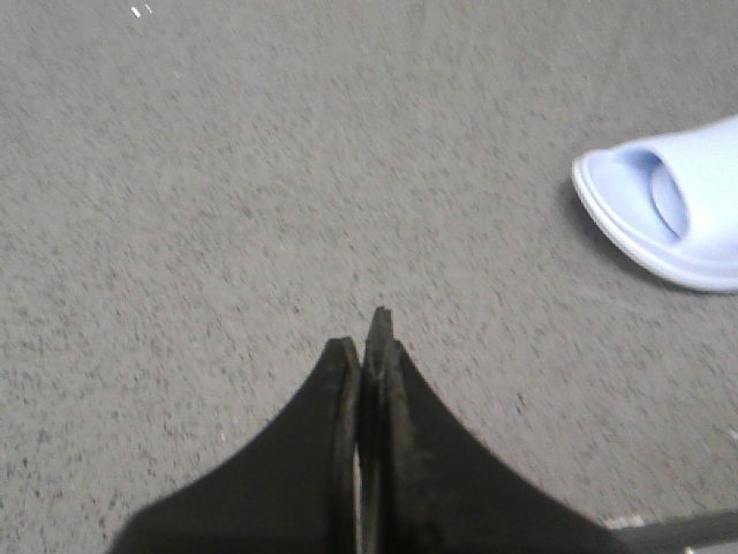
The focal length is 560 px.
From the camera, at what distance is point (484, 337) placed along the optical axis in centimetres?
31.3

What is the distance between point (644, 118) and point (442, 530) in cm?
44.6

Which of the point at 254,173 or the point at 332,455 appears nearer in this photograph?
the point at 332,455

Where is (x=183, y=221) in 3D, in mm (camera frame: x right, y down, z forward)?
(-119, -19, 364)

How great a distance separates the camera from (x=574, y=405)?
289 mm

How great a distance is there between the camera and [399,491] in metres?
0.068

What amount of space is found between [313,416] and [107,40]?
50.4 cm

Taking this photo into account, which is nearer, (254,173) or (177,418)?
(177,418)

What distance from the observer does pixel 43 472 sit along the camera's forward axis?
0.869 feet

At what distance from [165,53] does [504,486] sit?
493mm

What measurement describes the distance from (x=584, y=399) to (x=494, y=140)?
20.2cm

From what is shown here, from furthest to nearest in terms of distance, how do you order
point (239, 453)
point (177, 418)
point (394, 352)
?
point (177, 418)
point (394, 352)
point (239, 453)

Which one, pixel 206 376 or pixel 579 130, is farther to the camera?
pixel 579 130

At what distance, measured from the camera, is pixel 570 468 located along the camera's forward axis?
0.883 feet

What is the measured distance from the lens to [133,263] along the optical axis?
0.341m

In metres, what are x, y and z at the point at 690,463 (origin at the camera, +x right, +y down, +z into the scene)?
(0.152, 0.101, 0.271)

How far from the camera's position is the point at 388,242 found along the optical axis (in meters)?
0.354

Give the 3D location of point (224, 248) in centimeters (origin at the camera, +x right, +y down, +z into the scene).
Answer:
(-9.0, -0.2, 34.9)

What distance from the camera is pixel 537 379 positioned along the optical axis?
297 millimetres

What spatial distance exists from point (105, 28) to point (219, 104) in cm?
15.7

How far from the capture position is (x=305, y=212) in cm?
36.9

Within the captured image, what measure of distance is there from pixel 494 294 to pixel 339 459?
0.264m

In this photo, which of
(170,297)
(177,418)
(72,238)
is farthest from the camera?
(72,238)
